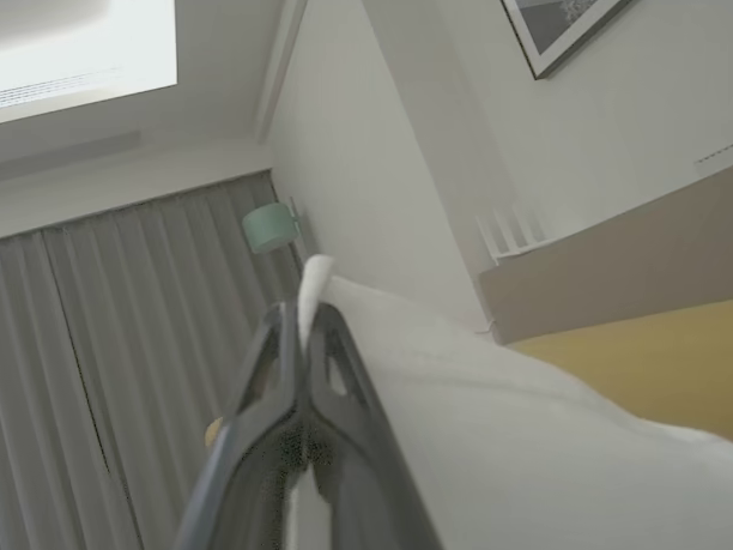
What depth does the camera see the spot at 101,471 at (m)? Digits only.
3.20
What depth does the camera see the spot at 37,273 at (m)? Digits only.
3.32
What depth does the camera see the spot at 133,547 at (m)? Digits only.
3.17
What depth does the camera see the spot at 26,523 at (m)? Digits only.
3.03
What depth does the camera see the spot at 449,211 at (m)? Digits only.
1.94
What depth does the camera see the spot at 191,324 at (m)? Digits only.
3.54
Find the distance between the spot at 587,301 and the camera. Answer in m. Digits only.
1.47
